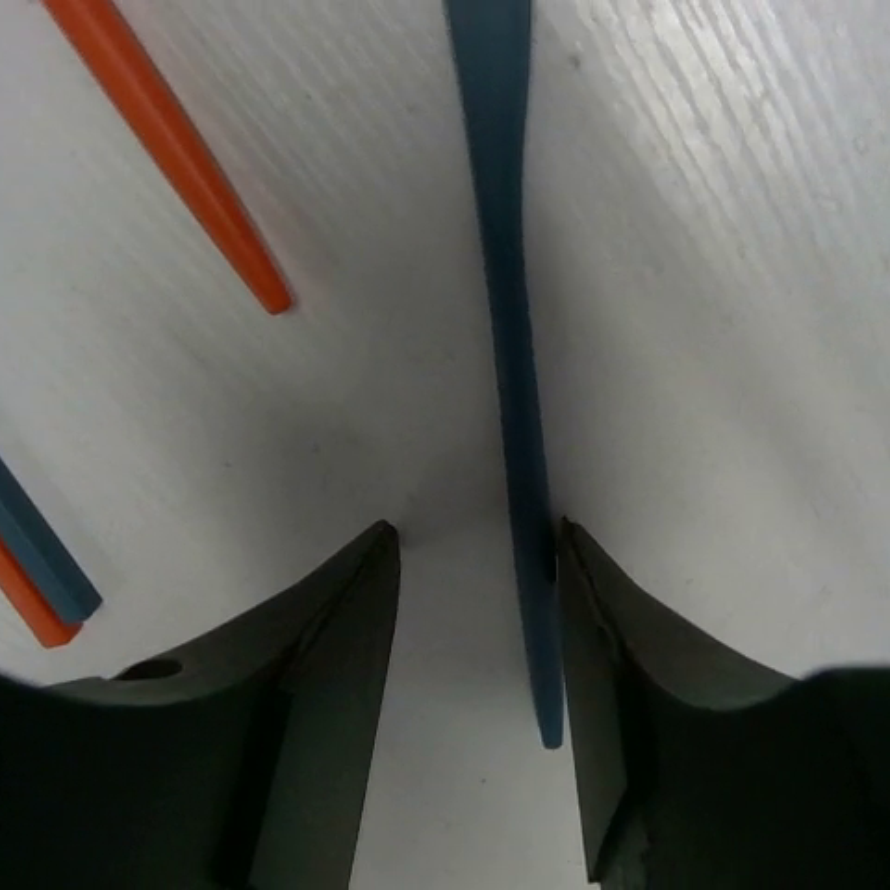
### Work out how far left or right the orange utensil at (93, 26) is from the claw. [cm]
5.5 centimeters left

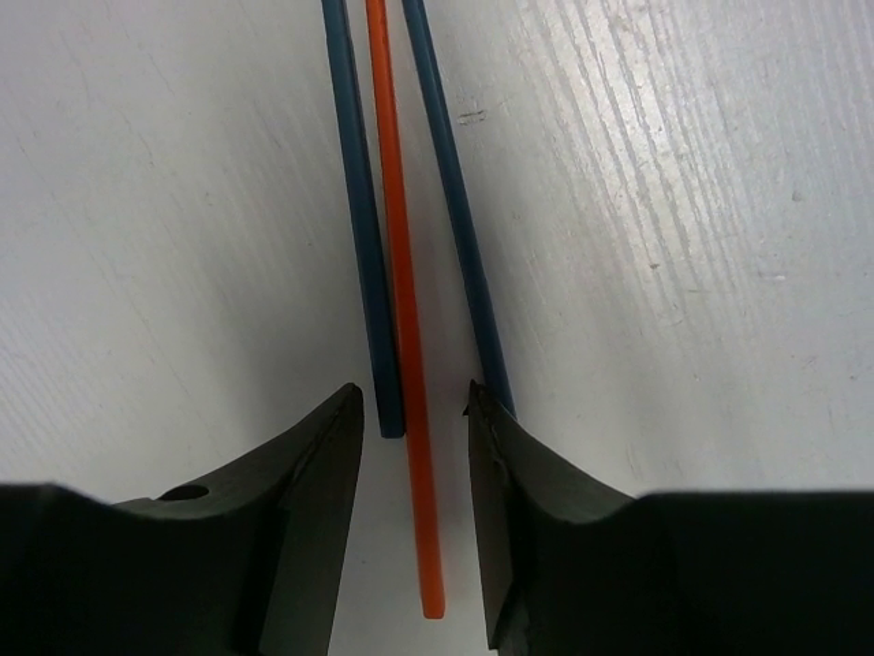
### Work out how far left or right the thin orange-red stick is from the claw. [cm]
0.8 centimeters left

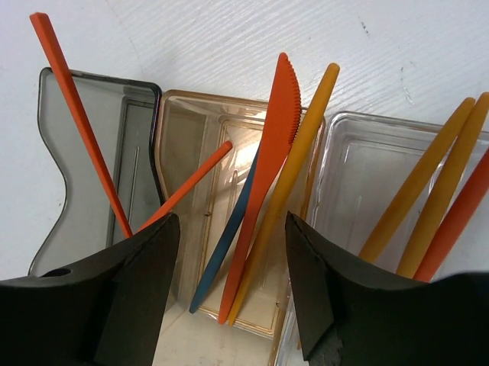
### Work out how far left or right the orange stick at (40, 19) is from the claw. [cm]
9.2 centimeters left

